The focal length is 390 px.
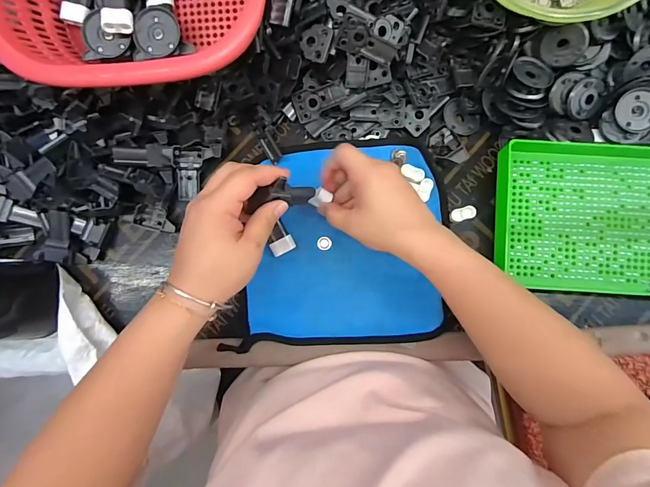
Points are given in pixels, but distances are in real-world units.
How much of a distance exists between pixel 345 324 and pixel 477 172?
0.221 meters

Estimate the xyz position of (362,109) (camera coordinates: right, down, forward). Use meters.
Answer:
(0.041, -0.146, 0.423)

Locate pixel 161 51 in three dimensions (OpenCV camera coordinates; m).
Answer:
(-0.152, -0.179, 0.360)

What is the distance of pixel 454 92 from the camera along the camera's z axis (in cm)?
42.7

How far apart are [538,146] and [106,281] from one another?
1.588ft

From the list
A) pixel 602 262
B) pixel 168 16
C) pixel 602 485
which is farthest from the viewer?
pixel 602 262

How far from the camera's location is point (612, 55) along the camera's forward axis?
1.309 ft

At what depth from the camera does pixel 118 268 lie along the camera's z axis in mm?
427

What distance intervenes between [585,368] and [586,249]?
16.1 centimetres

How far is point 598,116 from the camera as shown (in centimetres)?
40.8

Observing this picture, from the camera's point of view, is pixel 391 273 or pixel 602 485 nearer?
pixel 602 485

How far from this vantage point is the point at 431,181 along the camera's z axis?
409 millimetres

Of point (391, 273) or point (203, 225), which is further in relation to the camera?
point (391, 273)

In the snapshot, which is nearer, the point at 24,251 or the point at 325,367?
the point at 325,367

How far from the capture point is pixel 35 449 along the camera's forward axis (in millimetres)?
278

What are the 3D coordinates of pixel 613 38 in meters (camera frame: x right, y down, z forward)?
(0.287, -0.204, 0.386)

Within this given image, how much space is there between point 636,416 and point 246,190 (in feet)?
1.076

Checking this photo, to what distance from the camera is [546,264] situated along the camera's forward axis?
40.3cm

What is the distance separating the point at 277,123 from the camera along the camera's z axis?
434 millimetres

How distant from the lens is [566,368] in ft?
0.976

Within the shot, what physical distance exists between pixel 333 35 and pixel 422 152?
147 mm

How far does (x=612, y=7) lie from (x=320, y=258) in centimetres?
34.2

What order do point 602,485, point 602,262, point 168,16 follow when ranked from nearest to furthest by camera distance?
1. point 602,485
2. point 168,16
3. point 602,262
